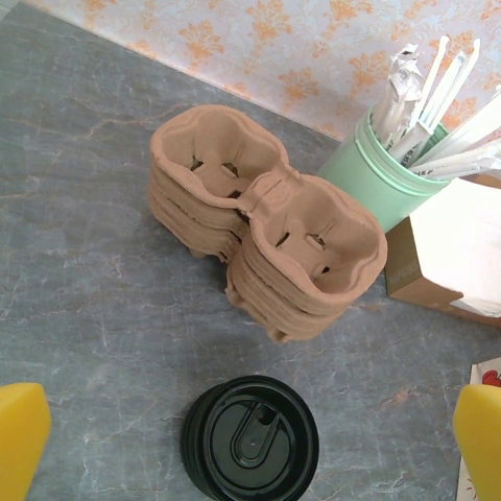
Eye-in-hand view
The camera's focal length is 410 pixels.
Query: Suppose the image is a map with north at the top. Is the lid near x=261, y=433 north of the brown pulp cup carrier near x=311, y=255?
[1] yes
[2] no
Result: 2
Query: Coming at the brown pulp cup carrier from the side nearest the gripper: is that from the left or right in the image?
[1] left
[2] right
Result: 1
